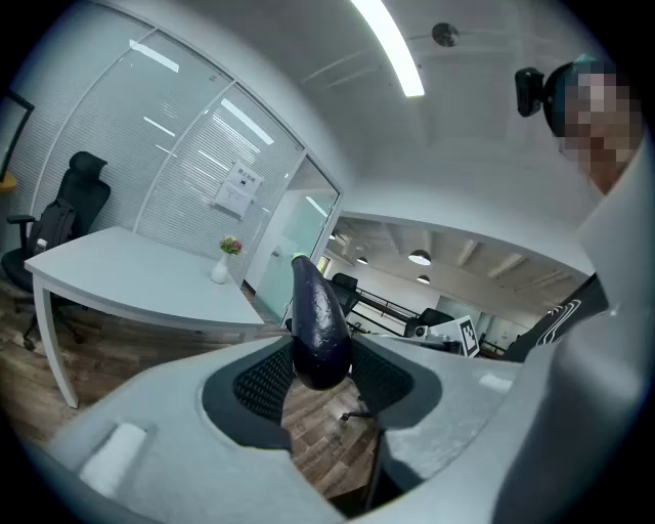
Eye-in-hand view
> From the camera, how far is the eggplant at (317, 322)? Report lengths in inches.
4.4 in.
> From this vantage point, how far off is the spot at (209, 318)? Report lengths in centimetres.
49.8 cm.
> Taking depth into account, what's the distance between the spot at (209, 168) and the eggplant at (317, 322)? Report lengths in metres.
1.657 m.
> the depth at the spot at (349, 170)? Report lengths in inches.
94.7 in.
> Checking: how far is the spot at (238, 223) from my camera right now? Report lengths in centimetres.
143.6 cm.
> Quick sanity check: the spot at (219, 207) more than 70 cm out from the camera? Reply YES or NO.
YES.
